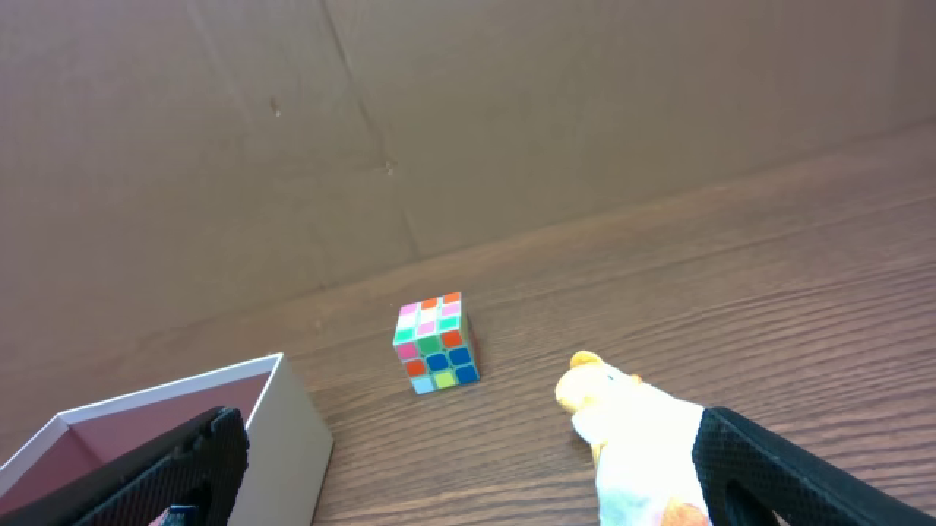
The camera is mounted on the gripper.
If the duck at (636,439) were knocked directly away from the cube at (435,344), would it slide toward the left or right edge of the picture?
right
If the robot visits the cube at (435,344) first and then the duck at (636,439), which way does it travel between them, right or left?
right
Turn the image a quarter turn counterclockwise. Which of the duck at (636,439) or the cube at (435,344) would then be further right?
the duck
If the camera faces along -z, as in OpenGL, which would have the larger z coordinate, the duck at (636,439) or the cube at (435,344)?
the duck
